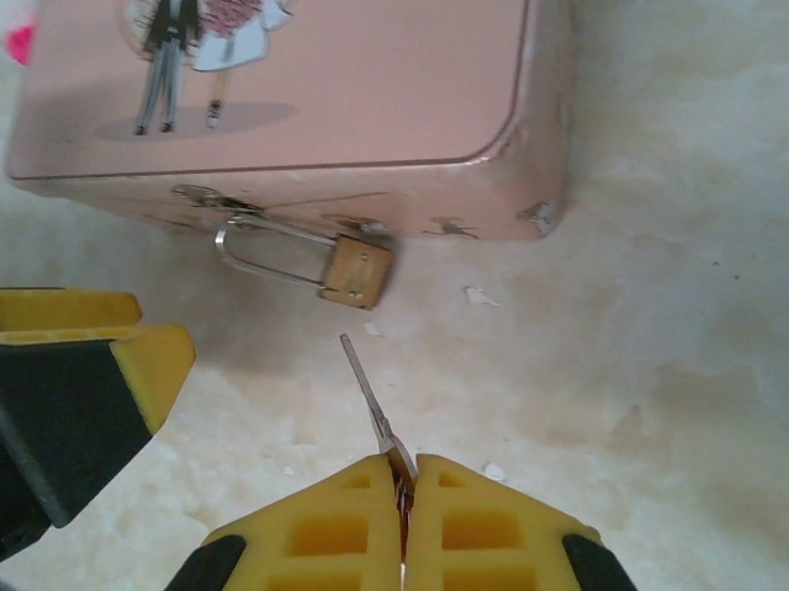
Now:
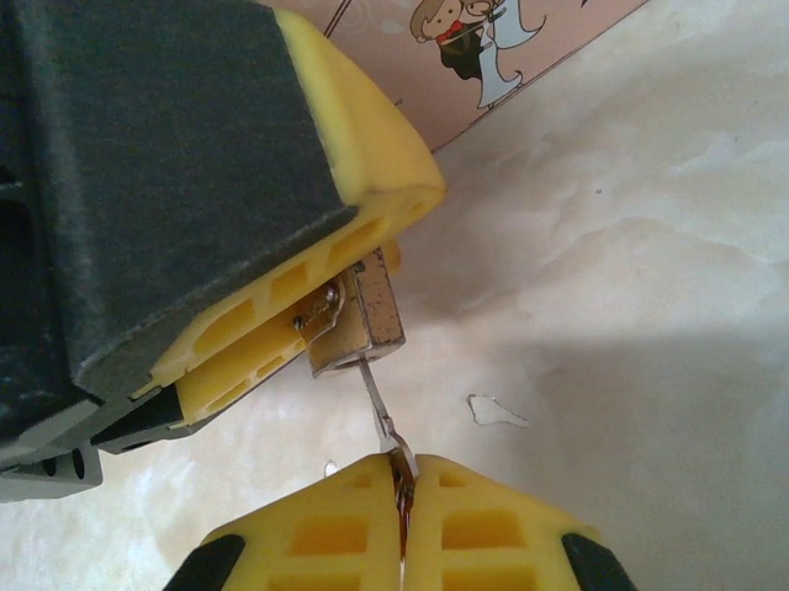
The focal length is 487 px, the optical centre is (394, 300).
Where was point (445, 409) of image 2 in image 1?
[450, 294]
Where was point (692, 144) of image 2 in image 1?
[608, 161]
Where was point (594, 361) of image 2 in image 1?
[539, 274]
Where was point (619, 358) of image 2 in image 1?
[552, 274]
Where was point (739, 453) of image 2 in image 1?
[599, 323]
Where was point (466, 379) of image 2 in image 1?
[464, 278]
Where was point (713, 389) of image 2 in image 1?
[593, 293]
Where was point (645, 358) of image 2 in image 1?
[565, 275]
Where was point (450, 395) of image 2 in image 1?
[453, 286]
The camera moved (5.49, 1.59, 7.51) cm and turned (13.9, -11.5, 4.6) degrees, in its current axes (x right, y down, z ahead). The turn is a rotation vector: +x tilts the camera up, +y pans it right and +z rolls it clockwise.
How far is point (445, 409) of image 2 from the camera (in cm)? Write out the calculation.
Match in image 1: (450, 294)
Lens distortion: small
Corrected for the turn = (450, 294) rotated by (-13.9, 11.5, -4.6) degrees = (560, 408)
Shift in x = 560 - 445 = 115 px
Pixels from centre = 560 - 394 = 166 px
Depth = (focal length × move right - pixels from centre × move ahead) / shift = (487 × 5.49 - 166 × 7.51) / 115 = (2673.63 - 1246.66) / 115 = 1426.97 / 115 = 12.4 cm
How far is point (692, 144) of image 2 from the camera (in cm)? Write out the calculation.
Match in image 1: (608, 161)
Lens distortion: small
Corrected for the turn = (608, 161) rotated by (-13.9, 11.5, -4.6) degrees = (716, 253)
Shift in y = 253 - 144 = 109 px
Pixels from centre = 253 - 300 = -47 px
Depth = (focal length × move down - pixels from centre × move ahead) / shift = (487 × 1.59 - (-47) × 7.51) / 109 = (774.33 - (-352.97)) / 109 = 1127.3 / 109 = 10.3 cm
